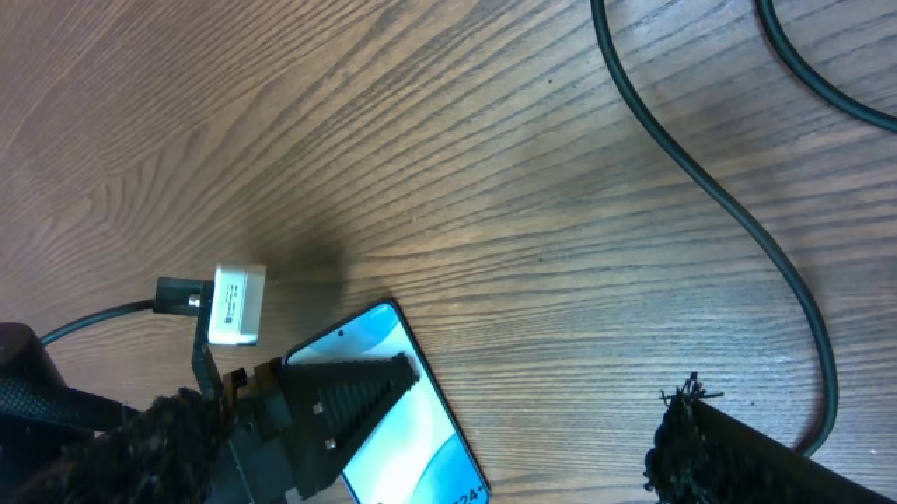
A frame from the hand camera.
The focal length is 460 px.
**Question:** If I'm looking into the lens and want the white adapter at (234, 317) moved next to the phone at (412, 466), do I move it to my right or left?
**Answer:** left

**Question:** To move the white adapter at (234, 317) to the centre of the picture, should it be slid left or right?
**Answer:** right

